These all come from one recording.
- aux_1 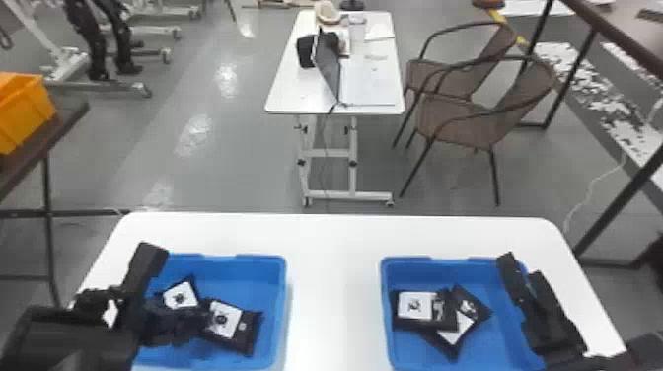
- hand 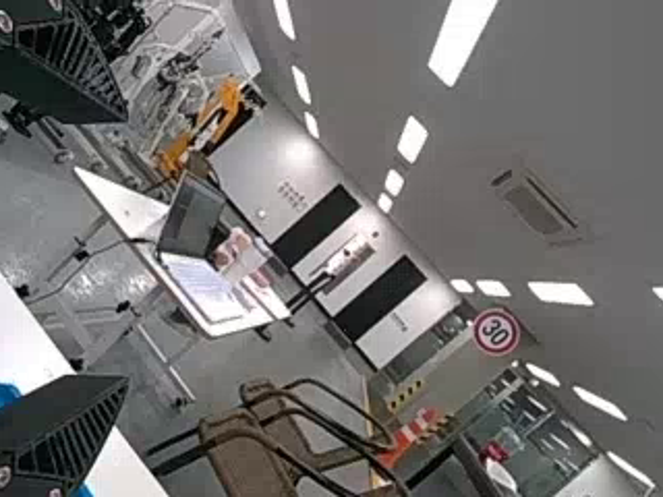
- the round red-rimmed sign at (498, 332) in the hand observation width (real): 0.5 m
